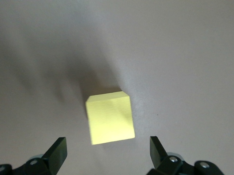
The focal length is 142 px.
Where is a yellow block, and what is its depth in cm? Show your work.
Location: (109, 118)
Edge pixels: (88, 120), (131, 114)
Size in pixels = √((131 − 88)² + (120 − 114)²) = 43 px
True size ≈ 6.0 cm
Distance = focal length × true size ÷ size in pixels = 142 × 6.0 ÷ 43 = 19.8 cm
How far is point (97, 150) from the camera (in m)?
0.26
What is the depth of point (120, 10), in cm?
24.0
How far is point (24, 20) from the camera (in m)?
0.23
